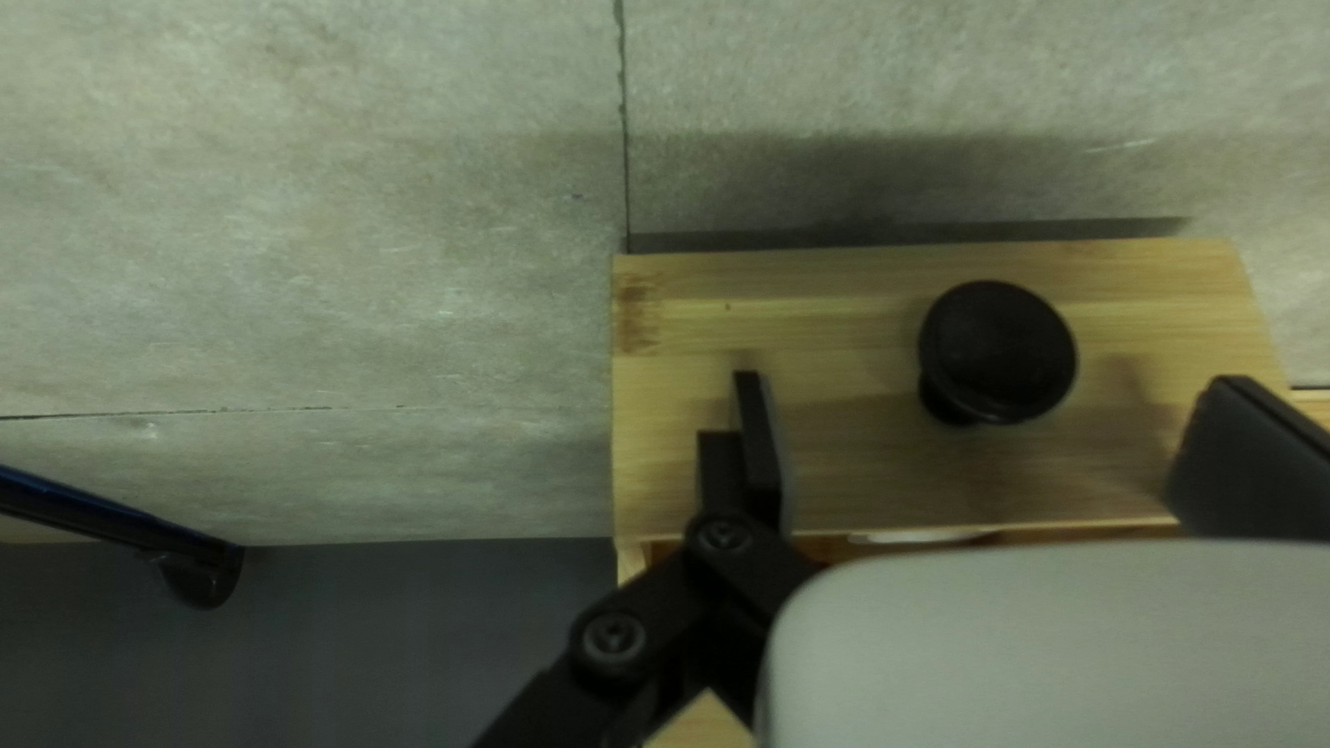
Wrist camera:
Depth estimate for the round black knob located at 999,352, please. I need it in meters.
0.162 meters
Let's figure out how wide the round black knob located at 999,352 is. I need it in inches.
1.3 inches
